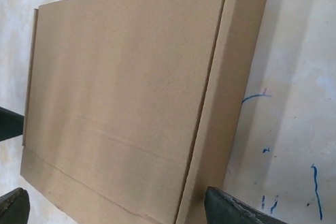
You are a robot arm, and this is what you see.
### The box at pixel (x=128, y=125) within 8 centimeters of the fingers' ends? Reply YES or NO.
YES

